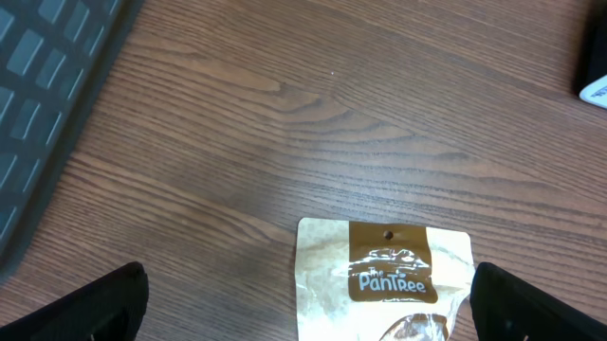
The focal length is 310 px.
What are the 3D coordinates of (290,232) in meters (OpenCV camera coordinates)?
(-0.012, 0.053, 0.268)

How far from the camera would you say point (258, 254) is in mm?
265

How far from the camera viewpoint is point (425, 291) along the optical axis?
0.792 feet

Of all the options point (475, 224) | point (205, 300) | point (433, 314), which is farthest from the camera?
point (475, 224)

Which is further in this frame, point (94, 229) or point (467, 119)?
point (467, 119)

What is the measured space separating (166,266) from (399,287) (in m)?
0.193

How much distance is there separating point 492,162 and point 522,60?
11.0 centimetres

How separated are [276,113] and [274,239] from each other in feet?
0.369

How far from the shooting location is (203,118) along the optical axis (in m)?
0.276

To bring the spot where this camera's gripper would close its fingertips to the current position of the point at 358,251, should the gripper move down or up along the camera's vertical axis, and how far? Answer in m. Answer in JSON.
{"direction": "down", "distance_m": 0.032}

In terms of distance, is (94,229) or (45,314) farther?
(94,229)

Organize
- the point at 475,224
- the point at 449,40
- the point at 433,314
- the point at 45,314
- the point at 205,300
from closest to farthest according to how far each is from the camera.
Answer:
the point at 45,314 < the point at 433,314 < the point at 205,300 < the point at 475,224 < the point at 449,40

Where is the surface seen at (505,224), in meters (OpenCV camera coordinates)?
(0.185, 0.050, 0.281)

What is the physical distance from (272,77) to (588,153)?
0.311 metres

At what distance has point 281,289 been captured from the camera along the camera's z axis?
262mm

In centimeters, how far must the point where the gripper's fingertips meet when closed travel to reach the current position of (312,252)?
16.5

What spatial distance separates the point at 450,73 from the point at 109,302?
0.317 m

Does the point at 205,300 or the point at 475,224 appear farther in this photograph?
the point at 475,224

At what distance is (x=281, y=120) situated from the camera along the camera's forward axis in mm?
280

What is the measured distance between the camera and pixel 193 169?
27.0 centimetres

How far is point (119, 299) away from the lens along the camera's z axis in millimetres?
80

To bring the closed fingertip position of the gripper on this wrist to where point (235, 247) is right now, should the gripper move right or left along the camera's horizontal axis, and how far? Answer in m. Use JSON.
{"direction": "left", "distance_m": 0.058}

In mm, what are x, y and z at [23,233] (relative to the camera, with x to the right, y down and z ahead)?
(-217, 48, 236)

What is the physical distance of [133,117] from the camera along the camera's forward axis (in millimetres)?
272

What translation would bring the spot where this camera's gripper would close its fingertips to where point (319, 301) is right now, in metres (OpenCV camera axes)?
(0.013, 0.071, 0.150)

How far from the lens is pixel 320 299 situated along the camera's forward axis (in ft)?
0.805

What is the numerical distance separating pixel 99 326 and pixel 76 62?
0.217 meters
